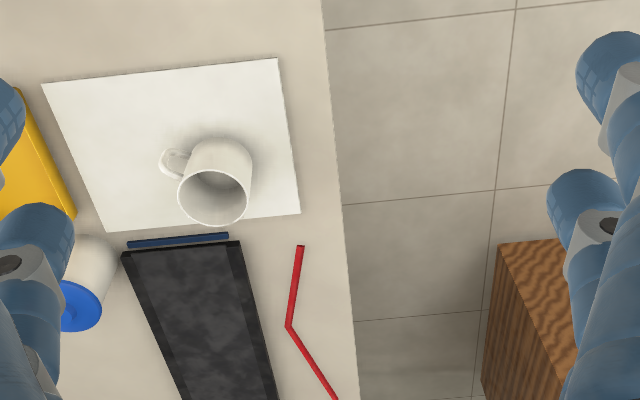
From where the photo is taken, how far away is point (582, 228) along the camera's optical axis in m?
0.122

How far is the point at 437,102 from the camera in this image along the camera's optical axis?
5.209 ft

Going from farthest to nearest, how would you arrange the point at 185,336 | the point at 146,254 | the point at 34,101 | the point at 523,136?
the point at 523,136 > the point at 185,336 > the point at 146,254 > the point at 34,101

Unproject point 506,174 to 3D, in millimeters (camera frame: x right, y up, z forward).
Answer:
(619, 85, 1749)

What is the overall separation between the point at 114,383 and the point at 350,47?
1033mm

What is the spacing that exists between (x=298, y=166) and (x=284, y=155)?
31 millimetres

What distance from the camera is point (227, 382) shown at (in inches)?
42.51

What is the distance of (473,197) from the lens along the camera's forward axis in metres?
1.801

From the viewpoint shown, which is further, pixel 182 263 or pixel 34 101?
pixel 182 263

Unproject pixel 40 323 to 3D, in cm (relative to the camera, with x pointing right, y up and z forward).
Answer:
(-5.8, -2.6, 11.0)

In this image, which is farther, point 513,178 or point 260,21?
point 513,178

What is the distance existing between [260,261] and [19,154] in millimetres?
403

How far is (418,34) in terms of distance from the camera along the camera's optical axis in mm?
1464

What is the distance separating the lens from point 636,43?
11.2 centimetres

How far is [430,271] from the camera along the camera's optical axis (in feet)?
6.566

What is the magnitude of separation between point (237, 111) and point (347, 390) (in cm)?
69.2

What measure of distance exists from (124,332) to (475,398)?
1.983 m

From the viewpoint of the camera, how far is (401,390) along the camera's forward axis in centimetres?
244.6

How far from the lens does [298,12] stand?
0.664 metres

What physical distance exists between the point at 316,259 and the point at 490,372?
1.529m

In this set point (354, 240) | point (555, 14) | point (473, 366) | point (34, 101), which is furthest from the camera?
point (473, 366)

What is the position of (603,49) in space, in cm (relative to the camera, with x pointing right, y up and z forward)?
(6.2, 3.3, 11.6)

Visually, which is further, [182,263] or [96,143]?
[182,263]
